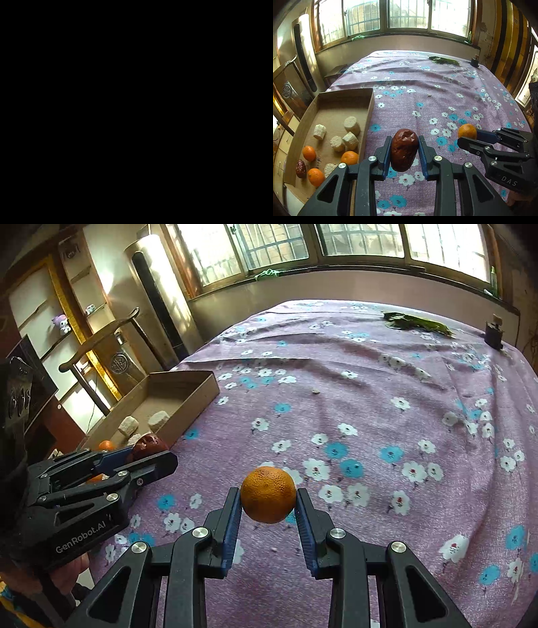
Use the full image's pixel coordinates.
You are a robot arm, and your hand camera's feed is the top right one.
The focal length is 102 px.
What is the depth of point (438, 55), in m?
0.605
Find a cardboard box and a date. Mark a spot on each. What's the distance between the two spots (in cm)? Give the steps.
Cardboard box: pixel (370, 106), depth ≈ 22.7 cm
Date: pixel (404, 152), depth ≈ 9.6 cm
Difference in the image plane ≈ 9.5 cm
Depth difference = 22.7 - 9.6 = 13.1 cm
Straight-line distance = √(difference in the image plane² + depth difference²) = √(9.5² + 13.1²) = 16.2 cm
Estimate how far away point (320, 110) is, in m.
0.238
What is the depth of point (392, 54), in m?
0.607
